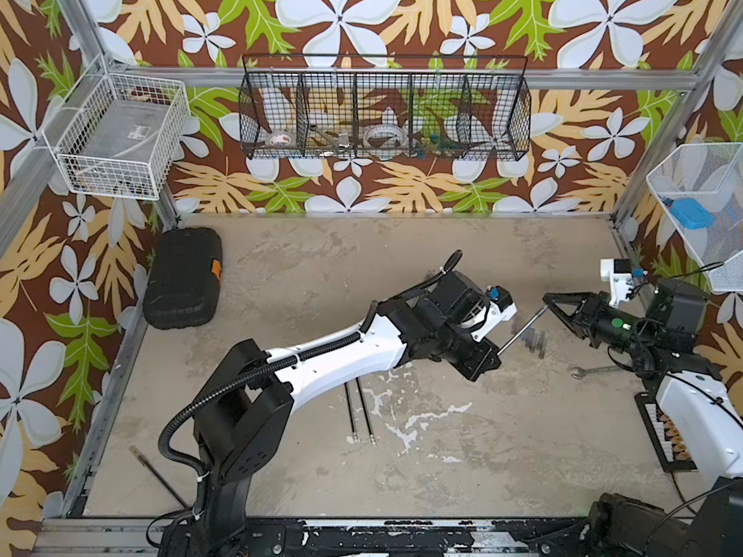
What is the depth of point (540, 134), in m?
1.081
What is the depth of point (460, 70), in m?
0.938
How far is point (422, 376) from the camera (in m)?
0.953
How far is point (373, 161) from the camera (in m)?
1.141
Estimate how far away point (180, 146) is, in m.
1.101
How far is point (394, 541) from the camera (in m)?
0.767
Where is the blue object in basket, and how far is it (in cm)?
(694, 215), 86.9 cm
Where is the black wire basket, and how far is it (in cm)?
(454, 108), 99.2 cm
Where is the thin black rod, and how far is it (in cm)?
(134, 449), 86.1 cm
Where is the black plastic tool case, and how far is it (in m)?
(184, 282), 1.016 m
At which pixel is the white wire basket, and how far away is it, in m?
(124, 136), 0.869 m
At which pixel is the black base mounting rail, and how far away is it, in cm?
(548, 547), 75.5 cm
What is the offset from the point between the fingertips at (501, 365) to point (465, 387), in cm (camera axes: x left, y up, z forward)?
3.4, -7.1, 13.3
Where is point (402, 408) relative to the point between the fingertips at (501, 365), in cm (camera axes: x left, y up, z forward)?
16.2, -10.5, 10.3
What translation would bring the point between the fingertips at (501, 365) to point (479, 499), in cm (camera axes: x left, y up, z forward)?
3.6, -23.2, 0.7
